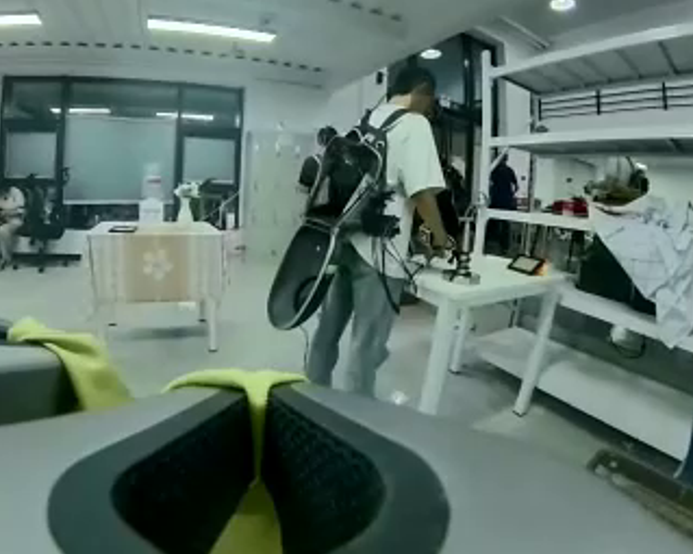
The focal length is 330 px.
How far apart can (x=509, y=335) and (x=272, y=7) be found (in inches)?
123.01

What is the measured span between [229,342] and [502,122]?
7174 mm

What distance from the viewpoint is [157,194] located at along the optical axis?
3.47m

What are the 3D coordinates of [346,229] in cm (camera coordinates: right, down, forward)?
(0.3, -17.1, 119.0)

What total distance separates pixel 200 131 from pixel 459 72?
5.34 metres

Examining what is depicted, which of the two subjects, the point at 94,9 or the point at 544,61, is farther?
the point at 94,9

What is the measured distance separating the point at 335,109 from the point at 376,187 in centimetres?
409.5

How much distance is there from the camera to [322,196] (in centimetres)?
133.7

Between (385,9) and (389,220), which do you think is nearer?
(389,220)

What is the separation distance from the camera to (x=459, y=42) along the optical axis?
5854mm

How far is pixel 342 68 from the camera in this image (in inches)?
152.56

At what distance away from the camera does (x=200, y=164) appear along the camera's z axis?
13.146ft

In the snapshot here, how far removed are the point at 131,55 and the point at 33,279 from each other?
305.7 cm

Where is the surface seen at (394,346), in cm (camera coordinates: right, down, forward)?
(34.4, 49.4, 240.9)

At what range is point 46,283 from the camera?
2441 mm

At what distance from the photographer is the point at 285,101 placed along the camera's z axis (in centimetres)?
419.3

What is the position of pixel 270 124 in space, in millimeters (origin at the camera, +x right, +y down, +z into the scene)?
(-1004, -2126, 4172)

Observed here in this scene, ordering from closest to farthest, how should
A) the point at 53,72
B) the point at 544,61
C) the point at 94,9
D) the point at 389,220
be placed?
the point at 389,220 → the point at 544,61 → the point at 94,9 → the point at 53,72

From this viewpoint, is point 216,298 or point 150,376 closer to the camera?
point 150,376

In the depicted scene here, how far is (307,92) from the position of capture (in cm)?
430.9

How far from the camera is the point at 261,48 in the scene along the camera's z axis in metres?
3.30

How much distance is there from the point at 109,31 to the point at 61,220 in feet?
8.02

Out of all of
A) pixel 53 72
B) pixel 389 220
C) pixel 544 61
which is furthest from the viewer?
pixel 53 72
